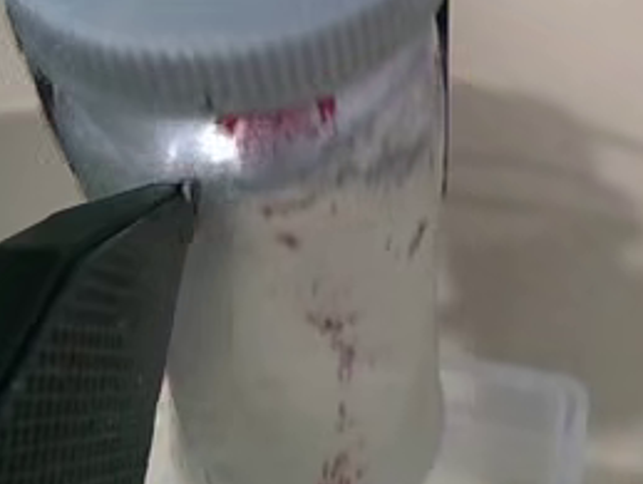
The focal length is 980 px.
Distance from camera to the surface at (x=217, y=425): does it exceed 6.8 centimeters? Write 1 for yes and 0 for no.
1
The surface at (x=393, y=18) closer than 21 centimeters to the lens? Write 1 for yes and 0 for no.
1
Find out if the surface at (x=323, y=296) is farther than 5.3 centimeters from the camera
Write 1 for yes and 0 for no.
1
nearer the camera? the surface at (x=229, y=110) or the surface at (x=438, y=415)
The surface at (x=229, y=110) is nearer the lens.
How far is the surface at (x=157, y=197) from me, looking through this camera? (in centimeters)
It's 9.5 centimeters away.
